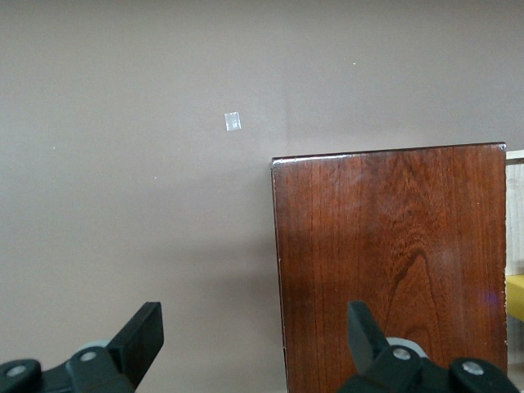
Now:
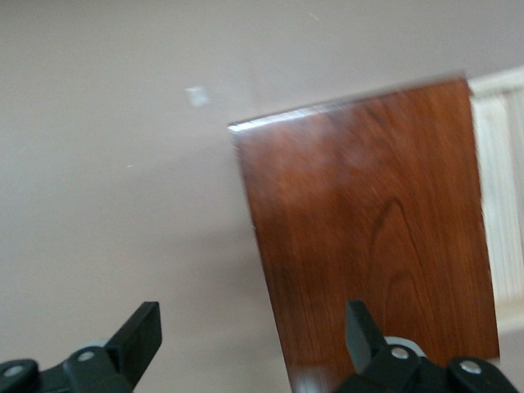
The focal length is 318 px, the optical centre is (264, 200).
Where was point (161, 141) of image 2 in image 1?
[191, 158]
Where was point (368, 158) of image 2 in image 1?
[399, 209]
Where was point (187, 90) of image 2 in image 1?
[223, 114]
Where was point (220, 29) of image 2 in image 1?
[264, 62]
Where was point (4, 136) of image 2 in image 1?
[40, 131]
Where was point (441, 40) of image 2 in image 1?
[472, 103]
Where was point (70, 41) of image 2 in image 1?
[121, 52]
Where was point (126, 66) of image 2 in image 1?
[169, 83]
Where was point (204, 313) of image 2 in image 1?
[204, 335]
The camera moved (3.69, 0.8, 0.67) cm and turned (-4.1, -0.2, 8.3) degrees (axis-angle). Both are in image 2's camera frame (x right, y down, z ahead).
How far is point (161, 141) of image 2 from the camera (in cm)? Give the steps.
In image 1: (191, 158)
Lens distortion: small
Corrected for the turn = (191, 158) rotated by (4.1, 0.2, -8.3) degrees = (184, 146)
Parallax in x = 184 - 161 = 23 px
Pixels from centre = 184 - 264 = -80 px
Depth = (focal length * move right - pixels from centre * move ahead) / parallax = (318 * 3.69 - (-80) * 0.67) / 23 = (1173.42 - (-53.6)) / 23 = 1227.02 / 23 = 53.3 cm
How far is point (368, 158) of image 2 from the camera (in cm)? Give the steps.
In image 1: (399, 209)
Lens distortion: small
Corrected for the turn = (399, 209) rotated by (4.1, 0.2, -8.3) degrees = (399, 167)
Parallax in x = 399 - 368 = 31 px
Pixels from centre = 399 - 264 = 135 px
Depth = (focal length * move right - pixels from centre * move ahead) / parallax = (318 * 3.69 - 135 * 0.67) / 31 = (1173.42 - 90.45) / 31 = 1082.97 / 31 = 34.9 cm
